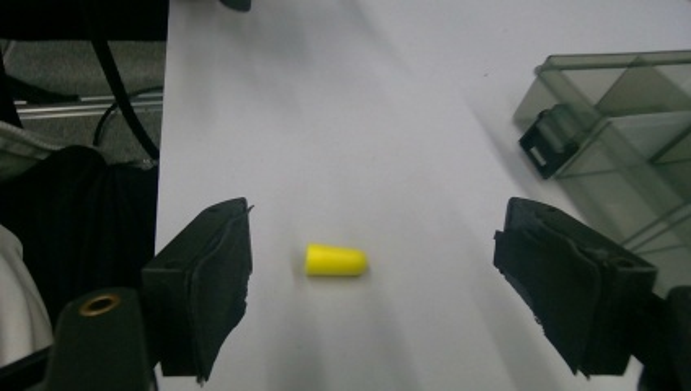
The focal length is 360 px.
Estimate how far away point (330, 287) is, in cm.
14.2
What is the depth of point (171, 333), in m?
0.064
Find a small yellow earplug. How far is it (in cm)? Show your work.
Position in the image: (338, 263)
Edges: (305, 259), (367, 259)
Size in pixels = 367 − 305 = 62 px
True size ≈ 2.5 cm
Distance = focal length × true size ÷ size in pixels = 360 × 2.5 ÷ 62 = 14.5 cm
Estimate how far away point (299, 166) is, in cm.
17.7
